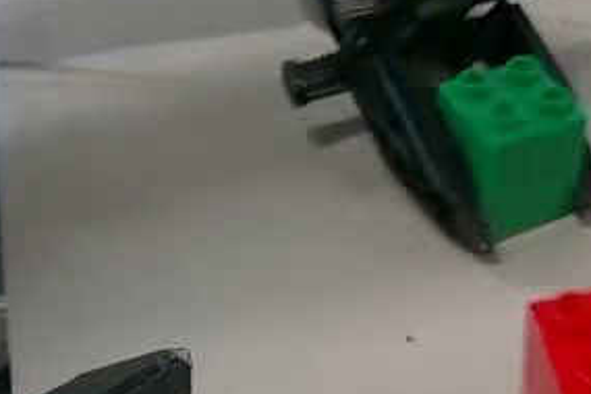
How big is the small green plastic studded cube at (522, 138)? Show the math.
Real span ~ 4.6 cm
Edge pixels: (495, 68), (555, 219)
Apparent span = sqrt((555 - 495)**2 + (219 - 68)**2) = 162 px
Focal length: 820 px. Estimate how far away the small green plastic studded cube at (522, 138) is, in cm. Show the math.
Depth = focal length * real span / apparent span = 820 * 4.6 / 162 = 23.3 cm
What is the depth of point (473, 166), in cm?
22.5
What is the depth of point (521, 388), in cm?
19.3
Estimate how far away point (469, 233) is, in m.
0.227
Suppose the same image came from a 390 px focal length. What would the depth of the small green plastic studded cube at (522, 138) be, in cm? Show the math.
Depth = focal length * real span / apparent span = 390 * 4.6 / 162 = 11.1 cm
